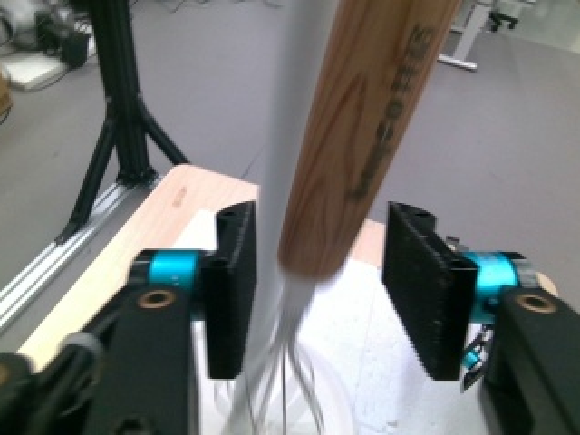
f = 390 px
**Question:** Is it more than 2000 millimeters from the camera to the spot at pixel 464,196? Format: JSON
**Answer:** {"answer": false}

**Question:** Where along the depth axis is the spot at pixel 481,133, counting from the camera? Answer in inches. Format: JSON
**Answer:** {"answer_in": 82.8}

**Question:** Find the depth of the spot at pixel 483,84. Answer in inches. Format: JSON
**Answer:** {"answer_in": 101.7}

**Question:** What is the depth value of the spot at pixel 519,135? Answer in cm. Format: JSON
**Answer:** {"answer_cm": 215.7}

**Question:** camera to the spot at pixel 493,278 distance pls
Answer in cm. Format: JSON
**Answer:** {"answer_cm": 8.0}

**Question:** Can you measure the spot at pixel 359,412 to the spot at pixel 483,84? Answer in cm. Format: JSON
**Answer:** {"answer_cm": 272.5}

